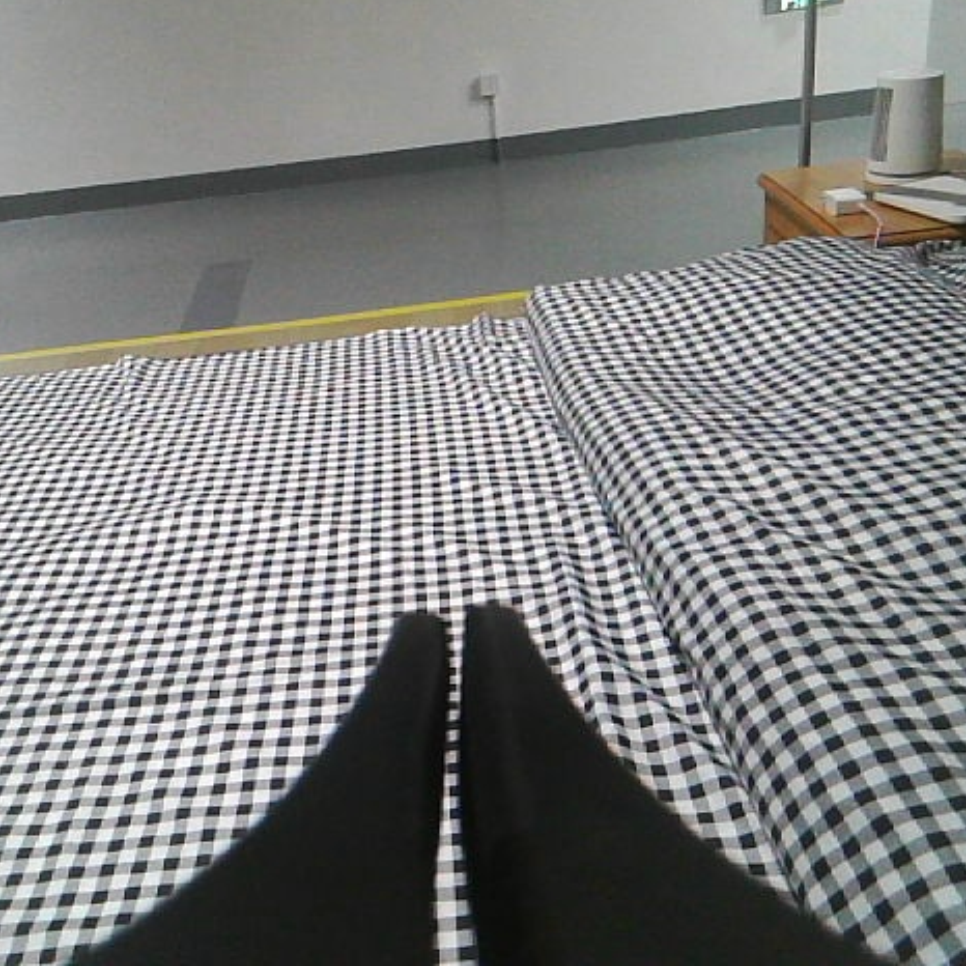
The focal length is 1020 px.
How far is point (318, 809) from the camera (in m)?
0.087
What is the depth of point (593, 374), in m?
1.155
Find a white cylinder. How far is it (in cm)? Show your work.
Pixel: (908, 96)
Endpoints: (904, 71), (904, 177)
Size in pixels = 177 - 71 = 106 px
Physical size ~ 18.3 cm
Distance from the camera = focal length * physical size / size in pixels = 1020 * 18.3 / 106 = 176.1 cm
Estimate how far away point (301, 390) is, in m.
1.344
